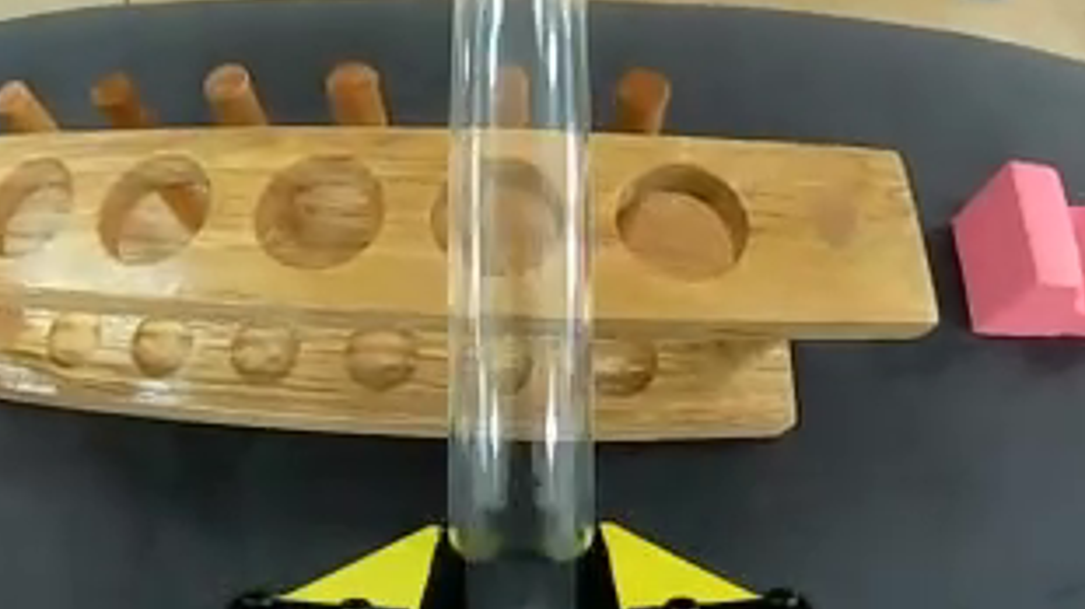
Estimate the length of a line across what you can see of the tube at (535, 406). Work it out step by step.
Physical size ≈ 1.9 cm
Endpoints: (449, 406), (589, 406)
Apparent size = 589 − 449 = 140 px
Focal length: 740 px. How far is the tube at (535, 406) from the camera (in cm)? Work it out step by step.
Distance from the camera = focal length × physical size / apparent size = 740 × 1.9 / 140 = 10.0 cm
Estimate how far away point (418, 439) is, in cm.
18.5
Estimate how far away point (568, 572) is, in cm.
9.6
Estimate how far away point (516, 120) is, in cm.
10.2
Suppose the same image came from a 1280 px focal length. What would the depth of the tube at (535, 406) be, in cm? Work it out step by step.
Distance from the camera = focal length × physical size / apparent size = 1280 × 1.9 / 140 = 17.4 cm
